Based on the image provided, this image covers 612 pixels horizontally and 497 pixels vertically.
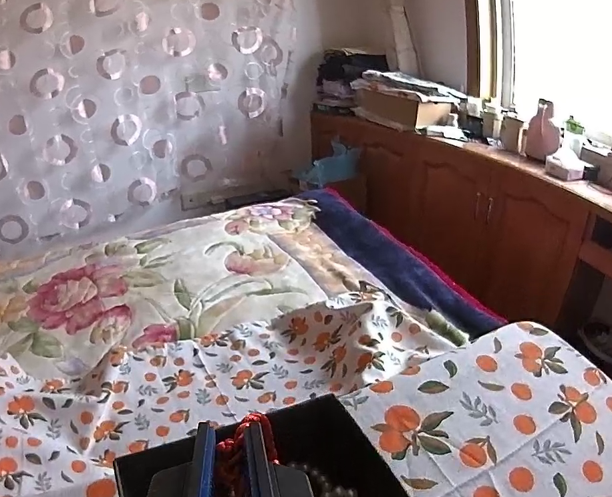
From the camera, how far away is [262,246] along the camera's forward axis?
112.1cm

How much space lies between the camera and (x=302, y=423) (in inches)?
8.39

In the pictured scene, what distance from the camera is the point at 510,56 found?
5.349ft

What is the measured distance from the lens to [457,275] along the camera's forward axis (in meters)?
1.571

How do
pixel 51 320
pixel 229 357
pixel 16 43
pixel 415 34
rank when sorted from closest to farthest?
pixel 229 357, pixel 51 320, pixel 16 43, pixel 415 34

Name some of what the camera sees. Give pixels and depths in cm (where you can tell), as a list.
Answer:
- red cord (254,421)
- box (337,433): 21.2 cm
- floral bedspread (110,292): 90.2 cm

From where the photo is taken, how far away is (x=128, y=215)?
1.879 metres

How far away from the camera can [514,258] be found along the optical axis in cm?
132.2

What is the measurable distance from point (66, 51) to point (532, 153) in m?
1.922

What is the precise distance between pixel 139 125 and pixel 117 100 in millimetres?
166

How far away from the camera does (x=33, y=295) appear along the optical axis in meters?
0.889

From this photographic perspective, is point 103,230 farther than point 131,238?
Yes

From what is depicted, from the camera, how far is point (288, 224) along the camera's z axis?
1266mm

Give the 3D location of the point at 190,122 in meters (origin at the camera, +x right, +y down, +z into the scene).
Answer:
(-0.527, -0.624, 1.869)

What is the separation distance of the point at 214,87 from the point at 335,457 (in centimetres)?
192.4

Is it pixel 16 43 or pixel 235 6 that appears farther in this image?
pixel 235 6

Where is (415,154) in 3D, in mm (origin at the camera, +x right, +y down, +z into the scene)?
(459, -397, 1638)

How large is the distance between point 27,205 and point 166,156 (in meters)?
0.702
